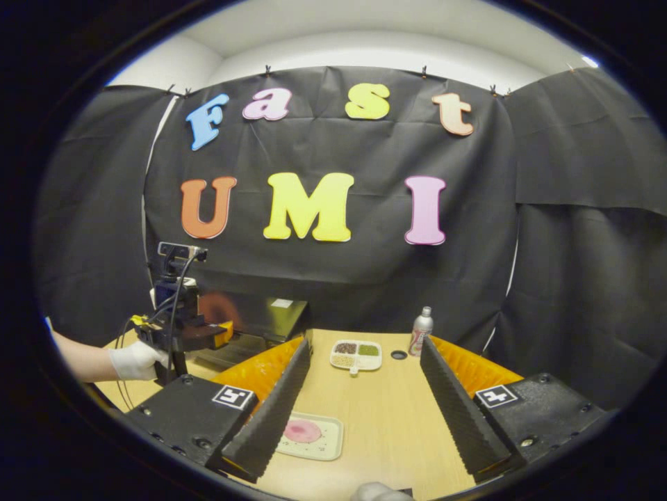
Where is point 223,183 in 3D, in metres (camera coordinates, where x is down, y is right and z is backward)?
(-0.328, -0.487, -0.839)

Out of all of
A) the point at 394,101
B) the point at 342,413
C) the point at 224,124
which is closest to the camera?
the point at 342,413

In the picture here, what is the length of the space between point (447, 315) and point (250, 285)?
81.9 cm

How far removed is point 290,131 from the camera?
0.80m

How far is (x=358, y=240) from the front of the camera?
31.60 inches

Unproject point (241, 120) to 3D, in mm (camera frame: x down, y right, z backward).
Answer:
(-706, -470, -820)

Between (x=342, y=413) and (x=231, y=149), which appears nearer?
(x=342, y=413)

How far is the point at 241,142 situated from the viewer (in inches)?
32.67

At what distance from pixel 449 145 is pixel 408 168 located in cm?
22.3

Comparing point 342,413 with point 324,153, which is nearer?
point 342,413

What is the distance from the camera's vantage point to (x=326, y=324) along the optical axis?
0.85 metres

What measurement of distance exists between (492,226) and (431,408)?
0.76 metres

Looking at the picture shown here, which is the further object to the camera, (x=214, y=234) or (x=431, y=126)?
(x=214, y=234)

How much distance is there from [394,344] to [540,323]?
22.04 inches

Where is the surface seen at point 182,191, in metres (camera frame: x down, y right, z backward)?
(-0.303, -0.696, -0.793)

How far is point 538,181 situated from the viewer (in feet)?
1.68

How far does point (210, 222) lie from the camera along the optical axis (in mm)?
846

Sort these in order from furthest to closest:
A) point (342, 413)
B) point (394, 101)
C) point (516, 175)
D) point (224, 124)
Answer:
point (224, 124)
point (394, 101)
point (516, 175)
point (342, 413)

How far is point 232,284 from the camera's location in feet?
2.87

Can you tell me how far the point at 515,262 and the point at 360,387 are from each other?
777mm

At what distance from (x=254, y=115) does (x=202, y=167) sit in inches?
14.32

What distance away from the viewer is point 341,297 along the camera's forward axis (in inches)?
32.76

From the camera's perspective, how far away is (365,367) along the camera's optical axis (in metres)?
0.54
